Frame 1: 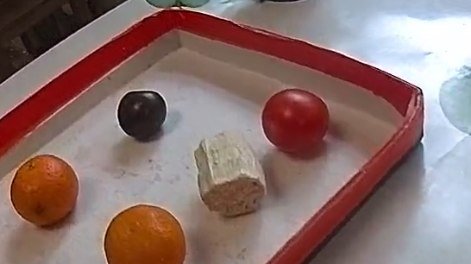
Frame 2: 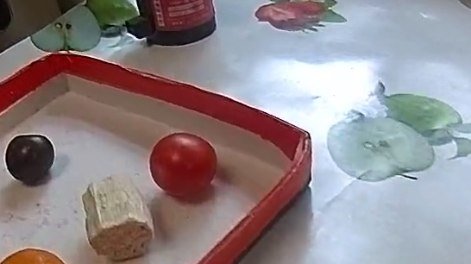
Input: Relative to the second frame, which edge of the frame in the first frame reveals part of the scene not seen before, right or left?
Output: left
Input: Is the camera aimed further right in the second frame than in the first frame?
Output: yes
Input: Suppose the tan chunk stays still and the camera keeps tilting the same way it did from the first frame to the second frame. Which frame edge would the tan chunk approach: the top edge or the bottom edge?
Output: the bottom edge
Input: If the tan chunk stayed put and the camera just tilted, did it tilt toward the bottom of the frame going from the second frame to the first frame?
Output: yes
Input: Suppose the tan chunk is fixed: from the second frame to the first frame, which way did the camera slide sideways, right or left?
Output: left
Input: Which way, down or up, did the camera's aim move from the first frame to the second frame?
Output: up
